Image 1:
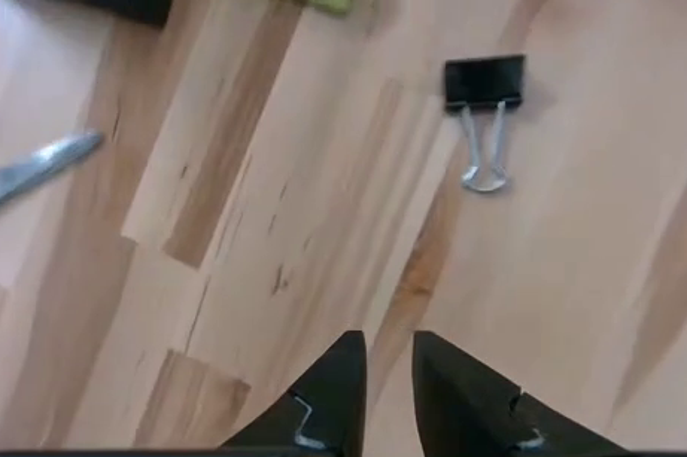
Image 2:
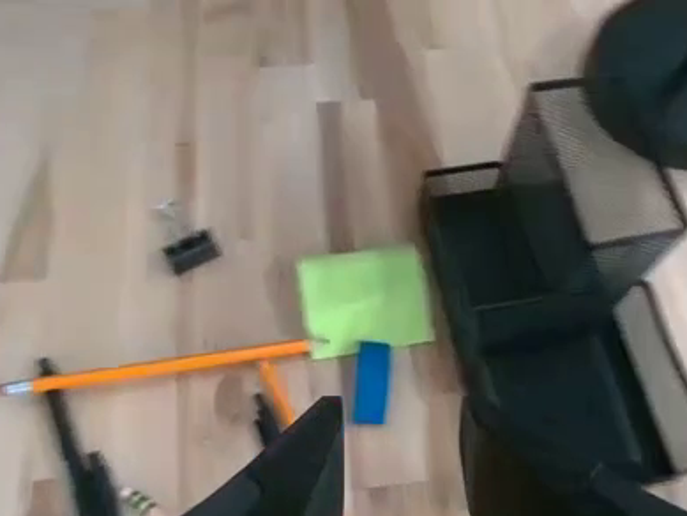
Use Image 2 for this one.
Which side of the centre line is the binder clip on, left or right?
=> left
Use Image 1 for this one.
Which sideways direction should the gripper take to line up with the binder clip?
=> right
